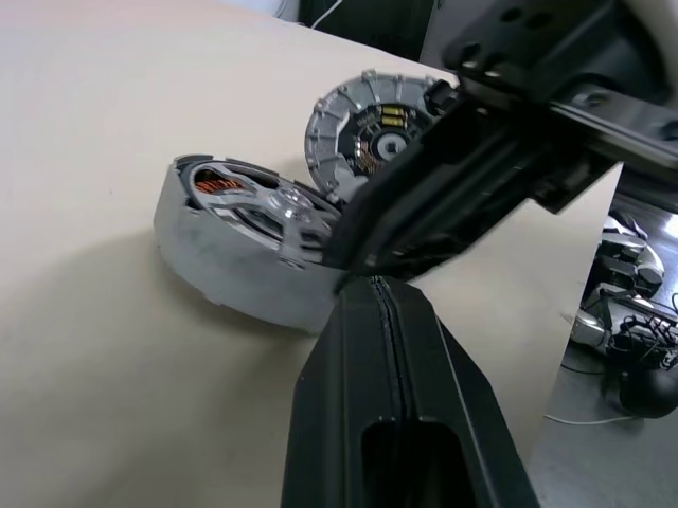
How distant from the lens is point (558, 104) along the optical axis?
98 millimetres

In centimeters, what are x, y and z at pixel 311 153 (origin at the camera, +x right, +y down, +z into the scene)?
(-1.2, -4.9, 20.0)

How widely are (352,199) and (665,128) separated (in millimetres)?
77

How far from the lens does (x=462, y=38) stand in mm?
117

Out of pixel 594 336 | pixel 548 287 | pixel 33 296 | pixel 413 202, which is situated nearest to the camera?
pixel 413 202

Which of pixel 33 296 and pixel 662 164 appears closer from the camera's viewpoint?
pixel 662 164

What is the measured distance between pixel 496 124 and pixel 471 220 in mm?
28

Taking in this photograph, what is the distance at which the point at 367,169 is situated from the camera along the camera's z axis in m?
0.196

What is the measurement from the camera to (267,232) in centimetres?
13.7

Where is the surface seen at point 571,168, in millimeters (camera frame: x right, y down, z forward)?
(63, -24, 111)

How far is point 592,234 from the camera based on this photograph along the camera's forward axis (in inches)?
10.73

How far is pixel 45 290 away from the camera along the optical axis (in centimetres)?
15.5

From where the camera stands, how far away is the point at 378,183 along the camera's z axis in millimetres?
125

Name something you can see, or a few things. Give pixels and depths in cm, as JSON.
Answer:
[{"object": "motor housing", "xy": [228, 265], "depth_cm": 12.9}]

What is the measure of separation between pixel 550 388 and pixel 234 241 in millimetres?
135

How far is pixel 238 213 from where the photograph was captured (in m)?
0.142

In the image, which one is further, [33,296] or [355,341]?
[33,296]

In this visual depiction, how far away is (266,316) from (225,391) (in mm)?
27
